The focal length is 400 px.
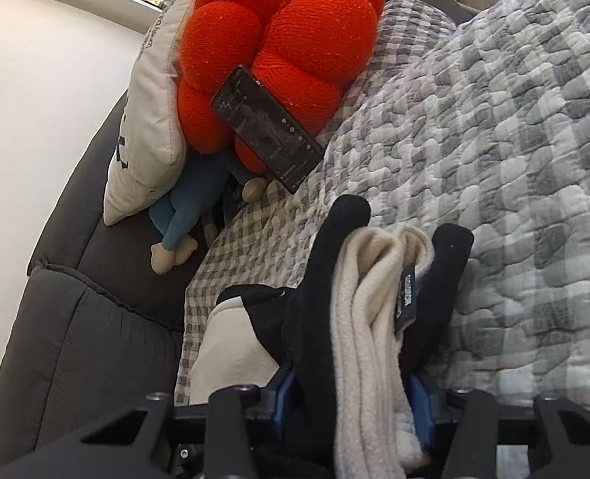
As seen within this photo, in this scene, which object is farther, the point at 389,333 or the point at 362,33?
the point at 362,33

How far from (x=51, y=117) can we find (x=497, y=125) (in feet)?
4.094

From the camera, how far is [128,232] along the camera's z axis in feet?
2.654

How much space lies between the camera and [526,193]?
0.540 ft

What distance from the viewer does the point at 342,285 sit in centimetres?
12.4

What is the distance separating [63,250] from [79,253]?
0.174 ft

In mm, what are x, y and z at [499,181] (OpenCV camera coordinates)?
(104, -31, 186)

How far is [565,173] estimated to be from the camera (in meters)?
0.146

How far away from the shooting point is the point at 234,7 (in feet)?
1.553

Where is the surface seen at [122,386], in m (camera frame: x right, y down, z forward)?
(-0.326, 0.261, 0.660)

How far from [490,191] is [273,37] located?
389 mm

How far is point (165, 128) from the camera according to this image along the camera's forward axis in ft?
1.791

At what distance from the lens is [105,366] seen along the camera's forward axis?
26.45 inches

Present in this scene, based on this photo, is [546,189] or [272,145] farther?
[272,145]

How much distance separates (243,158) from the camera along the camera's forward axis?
60.0 centimetres

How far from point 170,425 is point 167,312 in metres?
0.749

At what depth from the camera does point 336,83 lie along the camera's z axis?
46.0cm

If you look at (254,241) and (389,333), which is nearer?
(389,333)

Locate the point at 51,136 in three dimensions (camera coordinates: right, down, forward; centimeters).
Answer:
(-73.7, -31.8, 102.2)

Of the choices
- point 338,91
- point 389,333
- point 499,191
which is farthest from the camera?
point 338,91

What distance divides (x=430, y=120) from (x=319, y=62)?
21.0 cm

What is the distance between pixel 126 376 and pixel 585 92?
764mm

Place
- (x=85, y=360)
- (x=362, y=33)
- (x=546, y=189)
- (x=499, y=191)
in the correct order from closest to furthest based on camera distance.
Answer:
(x=546, y=189) → (x=499, y=191) → (x=362, y=33) → (x=85, y=360)
